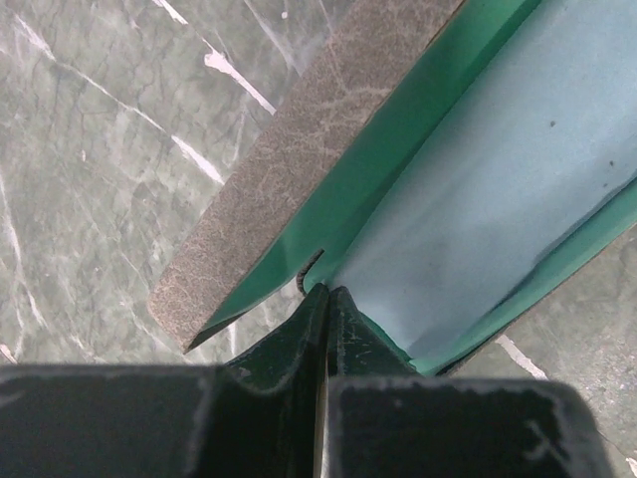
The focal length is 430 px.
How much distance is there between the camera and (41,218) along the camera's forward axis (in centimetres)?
24.1

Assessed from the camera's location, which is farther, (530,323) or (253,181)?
(530,323)

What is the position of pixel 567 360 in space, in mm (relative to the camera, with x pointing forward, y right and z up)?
(147, 90, -44)

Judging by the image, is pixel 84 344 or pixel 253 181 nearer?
pixel 253 181

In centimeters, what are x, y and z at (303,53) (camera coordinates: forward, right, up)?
(16.9, -0.6, 7.3)

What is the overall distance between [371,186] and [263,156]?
0.063 meters

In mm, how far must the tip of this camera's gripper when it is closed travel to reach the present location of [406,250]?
33

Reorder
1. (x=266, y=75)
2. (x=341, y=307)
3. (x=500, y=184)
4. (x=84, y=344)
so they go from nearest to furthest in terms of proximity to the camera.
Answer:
(x=341, y=307) < (x=500, y=184) < (x=266, y=75) < (x=84, y=344)

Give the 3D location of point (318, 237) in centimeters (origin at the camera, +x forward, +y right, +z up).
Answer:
(14.3, 0.0, 0.0)

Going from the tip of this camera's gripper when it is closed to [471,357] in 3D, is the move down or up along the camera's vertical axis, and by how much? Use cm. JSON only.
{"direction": "down", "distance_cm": 2.6}

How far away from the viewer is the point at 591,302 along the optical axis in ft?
0.464

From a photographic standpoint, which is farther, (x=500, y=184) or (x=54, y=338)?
(x=54, y=338)

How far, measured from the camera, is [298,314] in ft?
0.370

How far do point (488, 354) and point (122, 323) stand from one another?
180 millimetres

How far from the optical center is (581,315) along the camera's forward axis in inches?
5.64

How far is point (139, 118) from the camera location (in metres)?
0.205

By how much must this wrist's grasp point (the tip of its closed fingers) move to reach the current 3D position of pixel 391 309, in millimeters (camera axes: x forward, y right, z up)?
(16, 24, -9)

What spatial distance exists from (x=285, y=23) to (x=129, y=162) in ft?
0.327

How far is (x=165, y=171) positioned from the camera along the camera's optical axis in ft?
0.669

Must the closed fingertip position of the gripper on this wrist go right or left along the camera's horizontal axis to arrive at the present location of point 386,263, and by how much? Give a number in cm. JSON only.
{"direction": "right", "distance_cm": 2.1}

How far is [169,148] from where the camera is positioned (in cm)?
20.1

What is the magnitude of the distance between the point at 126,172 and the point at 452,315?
0.538 ft

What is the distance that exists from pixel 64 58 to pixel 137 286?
11.7cm

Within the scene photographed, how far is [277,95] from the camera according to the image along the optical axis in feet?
0.578

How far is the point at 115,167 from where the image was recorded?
21.5 cm

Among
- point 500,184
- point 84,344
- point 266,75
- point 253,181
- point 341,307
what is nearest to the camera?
point 253,181

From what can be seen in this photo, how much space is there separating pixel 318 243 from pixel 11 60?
20.1 cm
